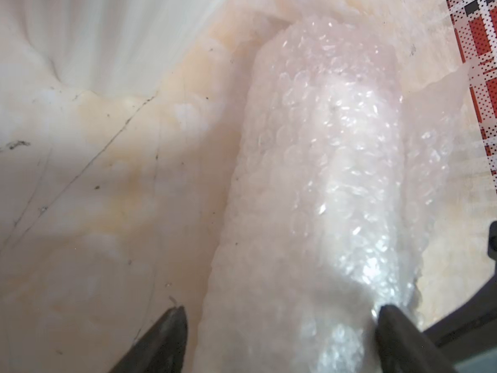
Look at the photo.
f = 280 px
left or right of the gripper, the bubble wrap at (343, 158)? That's right.
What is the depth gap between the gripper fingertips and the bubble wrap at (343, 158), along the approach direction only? About 1.7 inches, forward only.
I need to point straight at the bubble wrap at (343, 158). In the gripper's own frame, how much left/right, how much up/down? Shift 1.0 inches right and 1.4 inches up.
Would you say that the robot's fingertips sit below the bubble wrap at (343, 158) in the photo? Yes.
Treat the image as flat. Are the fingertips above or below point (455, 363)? The fingertips appear above point (455, 363) in the image.
